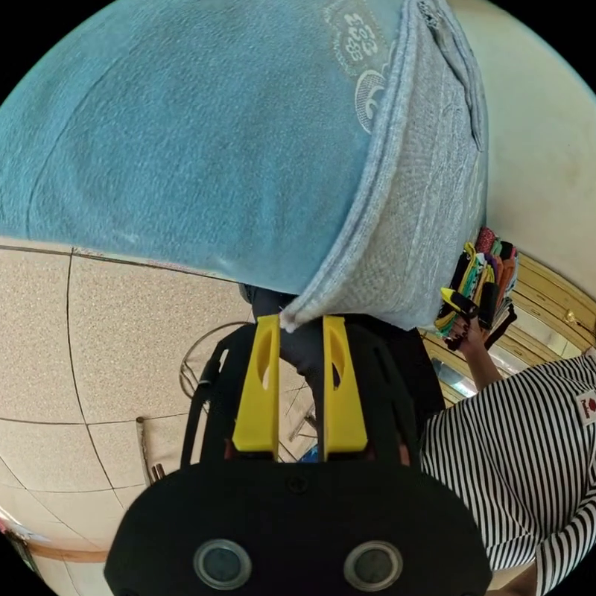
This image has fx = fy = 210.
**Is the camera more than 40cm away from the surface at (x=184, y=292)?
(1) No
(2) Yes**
2

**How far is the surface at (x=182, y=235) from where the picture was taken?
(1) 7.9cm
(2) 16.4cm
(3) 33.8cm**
1

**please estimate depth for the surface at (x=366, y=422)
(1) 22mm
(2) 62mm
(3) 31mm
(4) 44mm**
2

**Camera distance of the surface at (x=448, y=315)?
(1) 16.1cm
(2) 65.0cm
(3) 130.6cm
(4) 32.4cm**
2

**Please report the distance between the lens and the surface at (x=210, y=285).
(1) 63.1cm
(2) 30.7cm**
1

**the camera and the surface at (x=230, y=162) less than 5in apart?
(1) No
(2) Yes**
2

